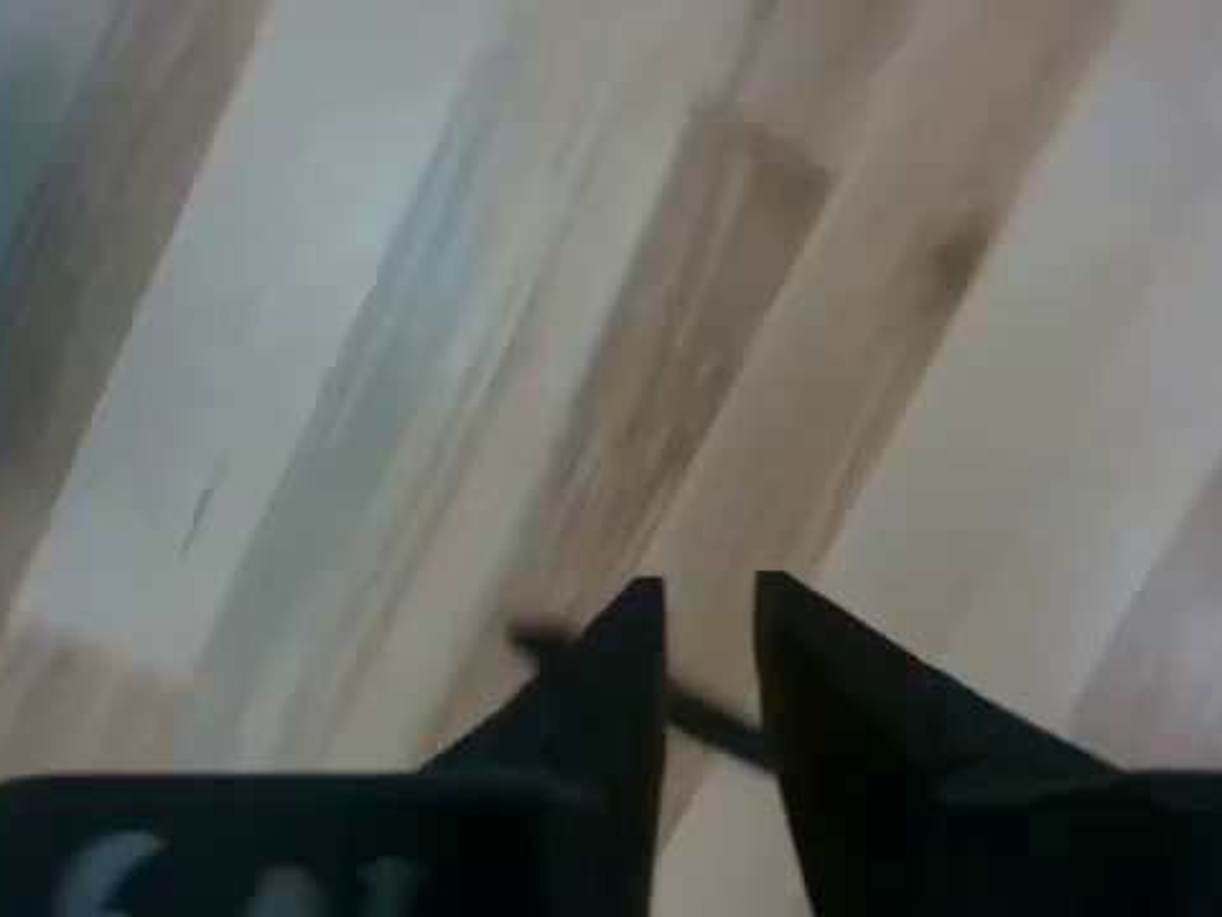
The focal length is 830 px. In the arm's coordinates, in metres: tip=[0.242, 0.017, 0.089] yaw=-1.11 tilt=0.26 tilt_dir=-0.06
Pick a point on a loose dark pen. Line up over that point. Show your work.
Loose dark pen: at (701, 719)
Going straight down, the gripper lands at: (620, 494)
Offset right in the image ≈ 0.021 m
Offset up in the image ≈ -0.061 m
Image right, in the arm's axes = (cos(yaw), sin(yaw)) = (cos(-1.11), sin(-1.11)) = (0.445, -0.896)
Image up, in the arm's axes = (-sin(yaw), cos(yaw)) = (0.896, 0.445)
Move = offset right × image right + offset up × image up = 0.021 × (0.445, -0.896) + (-0.061) × (0.896, 0.445) = (-0.045, -0.046) m
Target = tip + move = (0.242, 0.017) + (-0.045, -0.046) = (0.197, -0.029) m
Length of the move = √((-0.045)² + (-0.046)²) = 0.064 m
Lined up already (within 0.02 m)? 0.064 ≥ 0.02, so no
